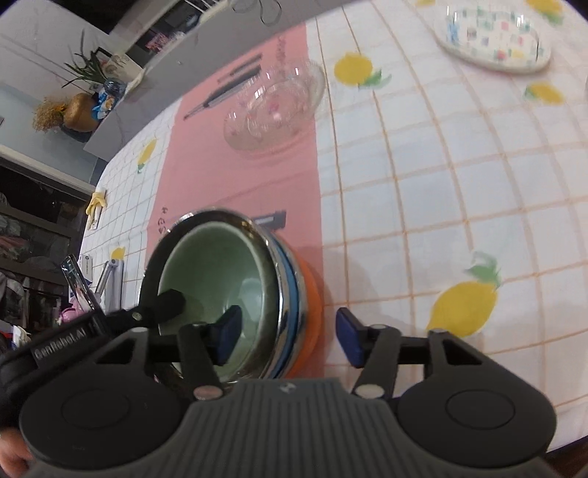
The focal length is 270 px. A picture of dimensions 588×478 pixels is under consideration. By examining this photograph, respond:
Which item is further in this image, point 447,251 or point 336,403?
point 447,251

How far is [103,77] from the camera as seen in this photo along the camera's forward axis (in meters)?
1.272

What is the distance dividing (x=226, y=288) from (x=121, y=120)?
2043mm

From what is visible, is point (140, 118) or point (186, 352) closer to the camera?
point (186, 352)

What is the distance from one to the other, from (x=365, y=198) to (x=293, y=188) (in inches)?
2.89

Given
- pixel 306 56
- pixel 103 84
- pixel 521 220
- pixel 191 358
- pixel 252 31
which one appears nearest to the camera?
pixel 191 358

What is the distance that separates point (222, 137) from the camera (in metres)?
0.348

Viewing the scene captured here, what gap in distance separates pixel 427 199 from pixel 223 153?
255 millimetres

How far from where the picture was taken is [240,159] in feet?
1.027

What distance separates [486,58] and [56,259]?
2868mm

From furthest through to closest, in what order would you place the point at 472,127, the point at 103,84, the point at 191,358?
1. the point at 103,84
2. the point at 472,127
3. the point at 191,358

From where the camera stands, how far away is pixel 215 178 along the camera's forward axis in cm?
32.8

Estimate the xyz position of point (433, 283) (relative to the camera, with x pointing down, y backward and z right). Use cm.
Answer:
(2.5, -17.2, 9.9)

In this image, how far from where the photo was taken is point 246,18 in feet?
3.207

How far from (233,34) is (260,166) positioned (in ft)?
4.231

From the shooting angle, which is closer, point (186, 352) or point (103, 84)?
point (186, 352)

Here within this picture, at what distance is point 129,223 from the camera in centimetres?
44.3

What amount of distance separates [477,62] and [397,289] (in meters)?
0.245

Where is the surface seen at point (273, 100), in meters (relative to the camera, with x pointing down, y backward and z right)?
(-0.187, -0.313, -0.022)

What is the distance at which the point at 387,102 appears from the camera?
8.97 inches

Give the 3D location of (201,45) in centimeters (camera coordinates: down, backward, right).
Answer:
(-107.7, -111.1, -47.2)

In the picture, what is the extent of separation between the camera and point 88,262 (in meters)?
0.519

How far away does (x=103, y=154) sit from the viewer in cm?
186.0
